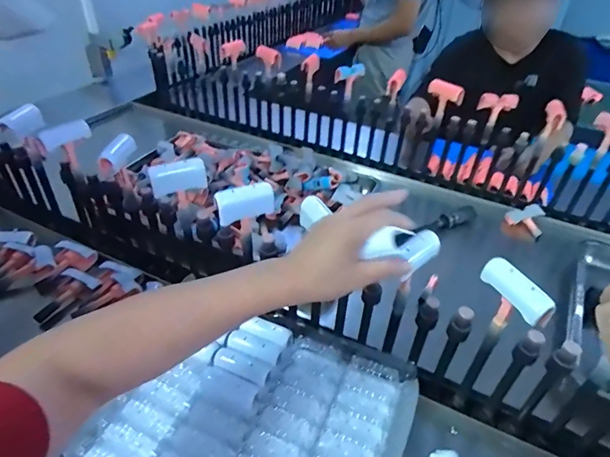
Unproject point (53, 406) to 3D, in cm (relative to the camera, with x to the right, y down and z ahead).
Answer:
(-19.4, 13.8, 31.7)

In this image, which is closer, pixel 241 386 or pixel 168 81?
pixel 241 386

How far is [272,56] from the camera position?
1037mm

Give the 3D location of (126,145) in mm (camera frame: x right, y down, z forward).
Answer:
(-268, -125, 614)

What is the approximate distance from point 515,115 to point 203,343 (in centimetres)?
133.6

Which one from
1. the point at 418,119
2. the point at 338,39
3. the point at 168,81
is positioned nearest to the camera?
the point at 418,119

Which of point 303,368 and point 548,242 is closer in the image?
point 303,368

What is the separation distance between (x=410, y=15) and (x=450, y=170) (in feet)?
3.175

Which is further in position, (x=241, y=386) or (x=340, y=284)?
(x=241, y=386)

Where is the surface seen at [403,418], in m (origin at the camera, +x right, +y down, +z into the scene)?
(0.125, 0.241, 0.511)

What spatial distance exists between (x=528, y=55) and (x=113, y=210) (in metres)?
1.290

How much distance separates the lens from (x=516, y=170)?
97.9cm

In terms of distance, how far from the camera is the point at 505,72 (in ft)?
4.315

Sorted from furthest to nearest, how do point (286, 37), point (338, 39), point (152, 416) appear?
point (286, 37) → point (338, 39) → point (152, 416)

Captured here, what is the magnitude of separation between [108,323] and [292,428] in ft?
0.911

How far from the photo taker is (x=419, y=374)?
1.938ft

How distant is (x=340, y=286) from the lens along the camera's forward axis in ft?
1.233

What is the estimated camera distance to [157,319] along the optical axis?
0.341 metres

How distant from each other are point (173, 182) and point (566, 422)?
0.601 metres

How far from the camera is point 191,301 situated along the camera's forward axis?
34.9cm

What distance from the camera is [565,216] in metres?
0.941

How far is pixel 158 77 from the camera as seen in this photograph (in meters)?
1.313

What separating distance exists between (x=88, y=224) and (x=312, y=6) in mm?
1876
